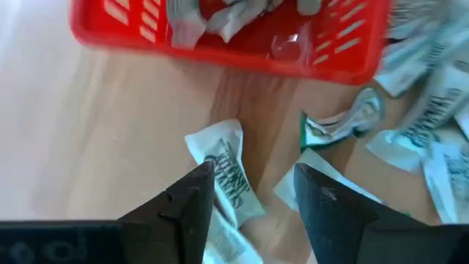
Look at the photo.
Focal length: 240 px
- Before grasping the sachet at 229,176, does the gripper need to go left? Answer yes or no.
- yes
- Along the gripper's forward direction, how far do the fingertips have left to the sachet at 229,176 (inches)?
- 0.9 in
